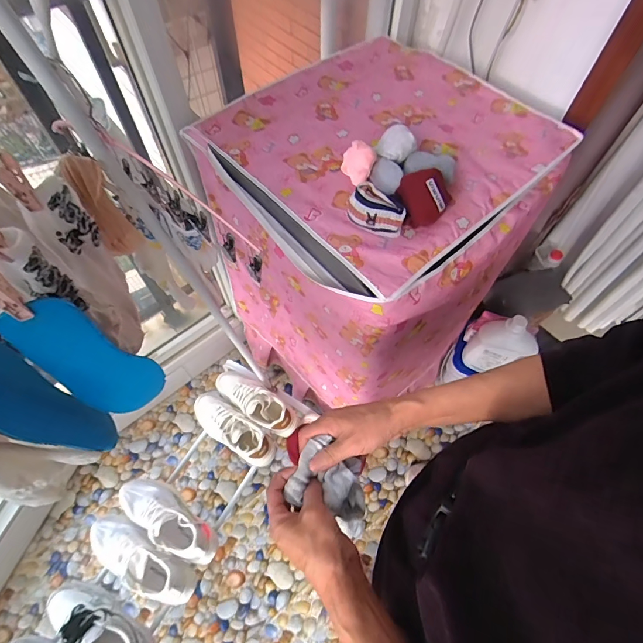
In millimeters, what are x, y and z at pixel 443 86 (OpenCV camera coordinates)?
(257, -494, 800)

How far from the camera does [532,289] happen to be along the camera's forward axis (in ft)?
4.166

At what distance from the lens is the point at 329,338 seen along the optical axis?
2.536ft

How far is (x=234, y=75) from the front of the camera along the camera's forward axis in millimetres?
843

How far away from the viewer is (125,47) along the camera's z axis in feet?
2.136

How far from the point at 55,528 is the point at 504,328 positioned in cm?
149.1

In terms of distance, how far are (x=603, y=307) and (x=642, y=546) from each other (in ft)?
4.836

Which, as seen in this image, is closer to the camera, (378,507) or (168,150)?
(168,150)

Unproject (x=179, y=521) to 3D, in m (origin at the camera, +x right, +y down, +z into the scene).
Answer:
(-0.350, 0.494, 0.901)

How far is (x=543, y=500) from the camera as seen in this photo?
236 millimetres

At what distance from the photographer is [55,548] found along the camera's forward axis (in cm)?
111.3

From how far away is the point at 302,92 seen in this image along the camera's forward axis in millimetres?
784

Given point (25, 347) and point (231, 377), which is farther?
point (231, 377)

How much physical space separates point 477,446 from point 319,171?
50.9 centimetres

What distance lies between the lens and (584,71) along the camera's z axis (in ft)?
3.492

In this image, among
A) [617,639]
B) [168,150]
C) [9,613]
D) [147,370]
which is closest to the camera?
[617,639]

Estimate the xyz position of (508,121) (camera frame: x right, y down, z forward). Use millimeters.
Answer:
(368, -393, 747)

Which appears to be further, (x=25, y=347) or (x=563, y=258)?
(x=563, y=258)

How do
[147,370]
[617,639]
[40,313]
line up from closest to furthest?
[617,639], [40,313], [147,370]

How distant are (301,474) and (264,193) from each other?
455 millimetres

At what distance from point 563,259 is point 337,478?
127.9 cm

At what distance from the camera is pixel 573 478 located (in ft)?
0.726

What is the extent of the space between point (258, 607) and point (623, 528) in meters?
1.183
